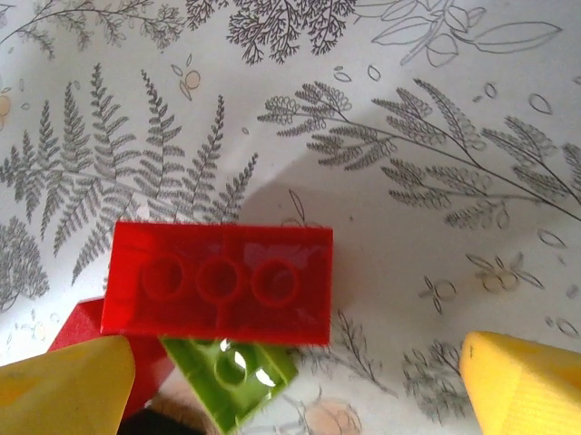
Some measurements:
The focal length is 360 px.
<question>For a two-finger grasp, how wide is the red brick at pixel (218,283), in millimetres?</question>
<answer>Roughly 31 millimetres.</answer>
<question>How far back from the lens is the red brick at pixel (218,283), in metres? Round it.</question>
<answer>Roughly 0.10 metres.</answer>
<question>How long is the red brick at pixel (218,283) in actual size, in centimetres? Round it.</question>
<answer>Roughly 6 centimetres.</answer>
